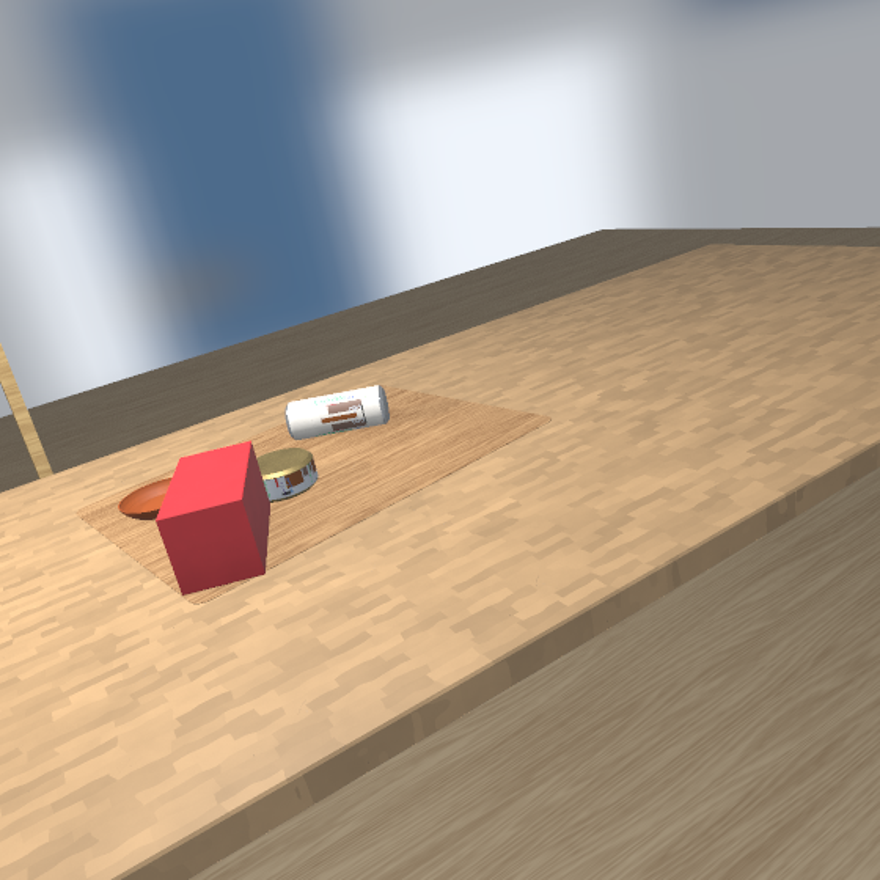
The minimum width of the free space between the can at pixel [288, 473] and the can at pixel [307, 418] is 3.9 inches.
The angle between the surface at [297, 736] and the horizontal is 0°.
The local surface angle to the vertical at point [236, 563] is 0°.
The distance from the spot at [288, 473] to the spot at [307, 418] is 7.1 inches.
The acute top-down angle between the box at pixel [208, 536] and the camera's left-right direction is 81°.
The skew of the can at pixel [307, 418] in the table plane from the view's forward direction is 85°.
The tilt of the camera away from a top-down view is 69°.
